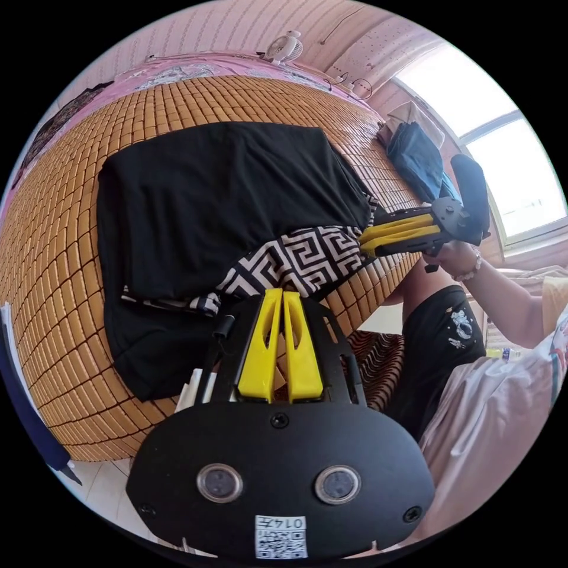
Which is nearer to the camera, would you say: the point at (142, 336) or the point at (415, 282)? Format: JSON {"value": "point at (142, 336)"}
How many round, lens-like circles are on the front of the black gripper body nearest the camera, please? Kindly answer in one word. Two
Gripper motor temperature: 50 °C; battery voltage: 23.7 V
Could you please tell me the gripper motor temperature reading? The gripper motor temperature is 50 °C.
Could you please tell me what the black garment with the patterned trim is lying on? On a tiled mat
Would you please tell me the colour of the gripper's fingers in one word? Yellow
